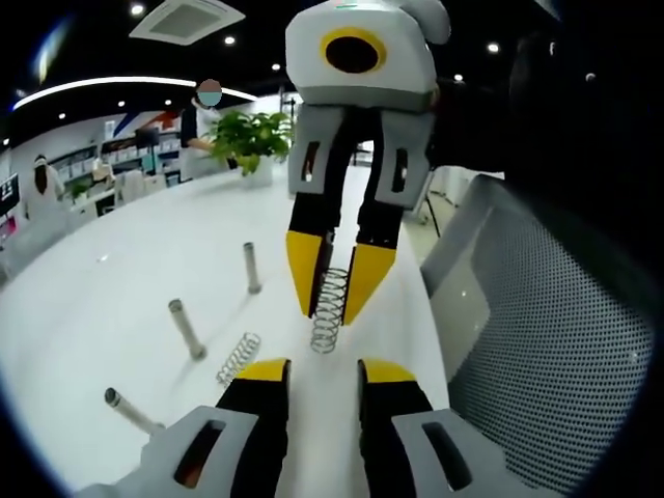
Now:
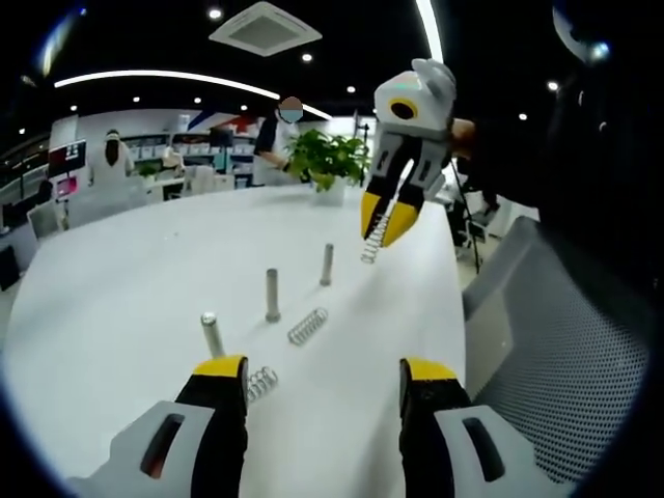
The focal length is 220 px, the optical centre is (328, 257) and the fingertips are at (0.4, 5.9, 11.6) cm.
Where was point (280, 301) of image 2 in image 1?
[205, 327]
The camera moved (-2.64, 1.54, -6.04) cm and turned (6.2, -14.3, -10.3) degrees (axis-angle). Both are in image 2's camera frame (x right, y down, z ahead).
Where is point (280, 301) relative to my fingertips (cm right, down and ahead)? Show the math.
Same point in image 1: (205, 327)
Lens distortion: too large to triangulate
Depth ≈ 26.0 cm
Right of the camera ≈ -5.9 cm
Down from the camera ≈ 5.4 cm
From the fingertips = (right, down, depth) − fingertips = (-5.9, 5.4, 26.0) − (0.4, 5.9, 11.6) = (-6.3, -0.5, 14.4) cm
Between the fingers? no
